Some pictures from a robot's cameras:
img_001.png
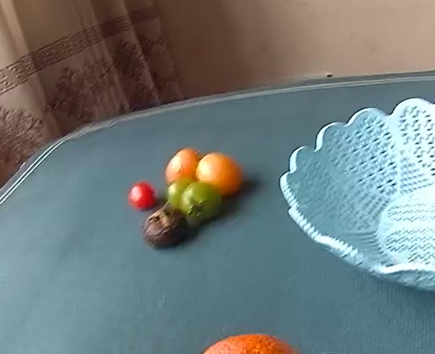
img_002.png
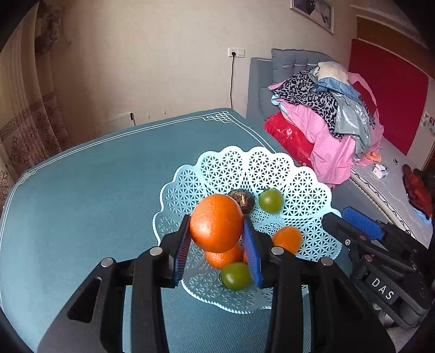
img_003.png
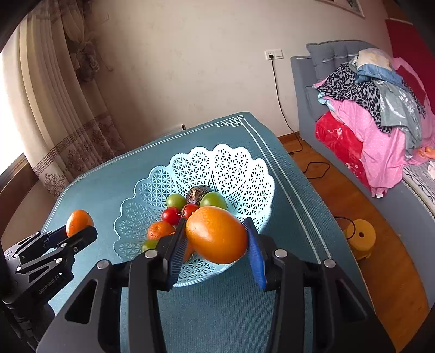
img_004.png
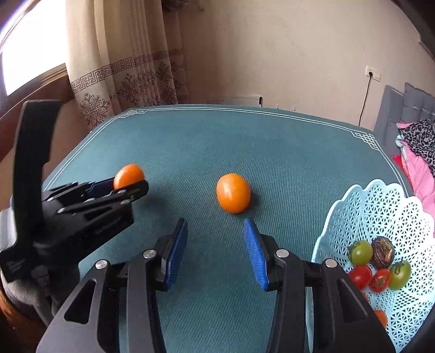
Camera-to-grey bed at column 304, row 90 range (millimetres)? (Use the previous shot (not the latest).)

Its depth is about 1185 mm.

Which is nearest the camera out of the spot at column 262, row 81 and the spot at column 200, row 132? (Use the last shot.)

It's the spot at column 200, row 132.

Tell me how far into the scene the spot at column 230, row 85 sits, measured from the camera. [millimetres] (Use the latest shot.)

It's about 1146 mm away.

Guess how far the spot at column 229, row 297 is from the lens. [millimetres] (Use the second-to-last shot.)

143 mm or so.

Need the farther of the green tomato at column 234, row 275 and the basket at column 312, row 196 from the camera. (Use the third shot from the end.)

The basket, I'd say.

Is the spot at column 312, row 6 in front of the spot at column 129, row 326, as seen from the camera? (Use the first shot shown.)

no

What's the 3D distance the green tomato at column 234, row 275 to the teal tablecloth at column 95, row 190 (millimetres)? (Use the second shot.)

Roughly 274 mm in a straight line.

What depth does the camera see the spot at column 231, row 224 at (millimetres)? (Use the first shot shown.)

Approximately 333 mm.

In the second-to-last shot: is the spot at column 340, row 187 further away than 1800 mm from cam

no

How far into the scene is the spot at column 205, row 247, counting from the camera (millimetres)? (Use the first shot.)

Around 317 mm.

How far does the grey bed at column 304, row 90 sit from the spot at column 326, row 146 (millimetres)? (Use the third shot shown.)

Around 537 mm, point to point.

